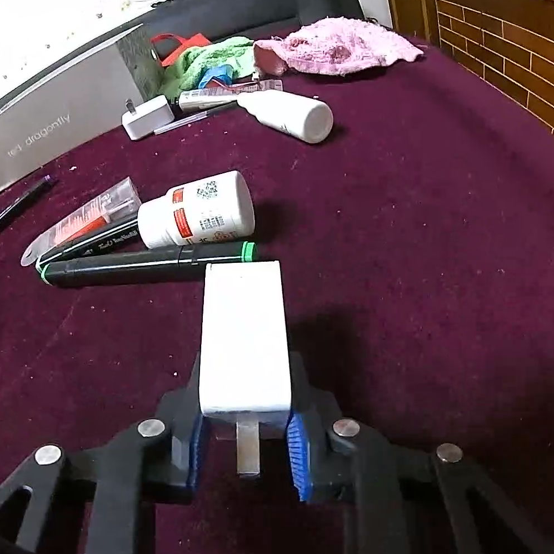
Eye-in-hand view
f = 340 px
camera to the plastic packet seen at column 84, row 219 distance pls
I need it in cm.
Somewhere near 21.7cm.
what's the real distance the plastic packet seen at column 84, row 219 to the grey box seen at column 41, row 135
I need it in cm.
Around 22.1cm, point to point.
the white charger plug seen at column 243, row 339 broader than 1.2cm
Write 1 for yes and 0 for no.
1
If you measured from the camera, would the grey box seen at column 41, row 135 or the white pill bottle seen at column 198, row 210 be closer?
the white pill bottle
Guess how far the white charger plug seen at column 243, row 339 is from the lens. I need it in cm.
It's about 9.2cm away.
